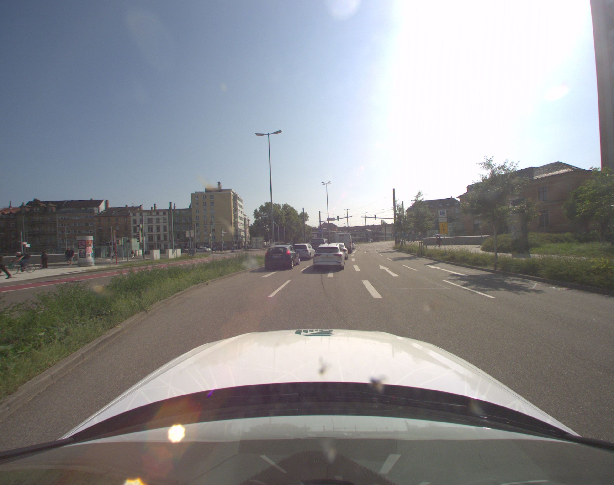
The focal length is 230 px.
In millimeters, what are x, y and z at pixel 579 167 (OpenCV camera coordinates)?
(46773, -12645, 38888)

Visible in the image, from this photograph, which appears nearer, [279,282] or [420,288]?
[420,288]

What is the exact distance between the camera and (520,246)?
17.0 meters

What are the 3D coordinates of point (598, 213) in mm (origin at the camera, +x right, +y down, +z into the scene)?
(19089, -1895, 14813)

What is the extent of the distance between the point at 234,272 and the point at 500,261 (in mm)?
12629

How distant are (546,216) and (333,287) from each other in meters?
53.1

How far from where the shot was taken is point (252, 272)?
40.7 ft

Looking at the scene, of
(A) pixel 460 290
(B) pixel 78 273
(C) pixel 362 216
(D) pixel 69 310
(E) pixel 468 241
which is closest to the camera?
(D) pixel 69 310

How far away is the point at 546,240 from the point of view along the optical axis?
20.9 m

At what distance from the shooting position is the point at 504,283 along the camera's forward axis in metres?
7.88

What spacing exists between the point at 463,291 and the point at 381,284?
8.02 feet

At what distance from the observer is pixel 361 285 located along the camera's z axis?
26.1 ft

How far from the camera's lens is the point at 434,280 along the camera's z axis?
8760mm

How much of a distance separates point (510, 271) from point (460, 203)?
14.4ft

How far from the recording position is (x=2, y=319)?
459 centimetres

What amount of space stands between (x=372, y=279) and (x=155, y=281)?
7399 mm

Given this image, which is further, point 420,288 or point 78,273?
point 78,273

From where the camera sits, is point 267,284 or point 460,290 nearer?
point 460,290

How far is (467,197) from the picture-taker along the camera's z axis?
12029 mm

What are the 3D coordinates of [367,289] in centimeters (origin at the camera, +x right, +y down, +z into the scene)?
(193, 150, 741)

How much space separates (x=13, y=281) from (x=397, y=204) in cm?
3738

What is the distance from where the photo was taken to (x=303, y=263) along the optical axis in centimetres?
1680

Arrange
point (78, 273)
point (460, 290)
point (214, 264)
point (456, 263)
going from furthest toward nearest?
point (78, 273) > point (456, 263) > point (214, 264) > point (460, 290)
